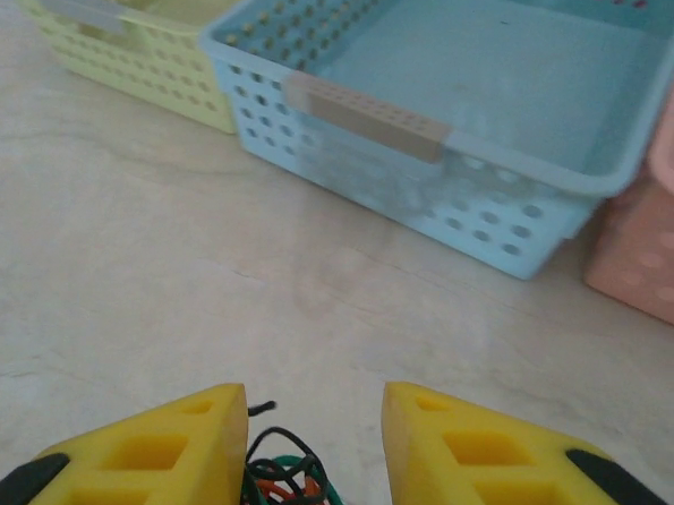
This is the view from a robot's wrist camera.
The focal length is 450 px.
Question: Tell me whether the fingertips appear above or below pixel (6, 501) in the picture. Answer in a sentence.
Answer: The fingertips appear above pixel (6, 501) in the picture.

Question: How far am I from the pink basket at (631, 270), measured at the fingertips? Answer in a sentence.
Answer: The straight-line distance between the gripper tips and the pink basket at (631, 270) is 17.6 centimeters.

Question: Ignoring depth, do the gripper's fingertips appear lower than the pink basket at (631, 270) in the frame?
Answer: Yes.

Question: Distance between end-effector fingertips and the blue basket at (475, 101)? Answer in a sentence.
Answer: Measured from the fingertips, the blue basket at (475, 101) is 27.8 centimeters away.

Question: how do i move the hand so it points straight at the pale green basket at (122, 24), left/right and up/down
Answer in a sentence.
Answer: The horizontal and vertical correction to target the pale green basket at (122, 24) is 11.1 centimeters to the left and 7.1 centimeters up.

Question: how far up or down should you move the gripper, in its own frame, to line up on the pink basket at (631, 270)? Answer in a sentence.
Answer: The gripper's vertical error to the pink basket at (631, 270), expressed in its own frame, is 2.6 centimeters down.

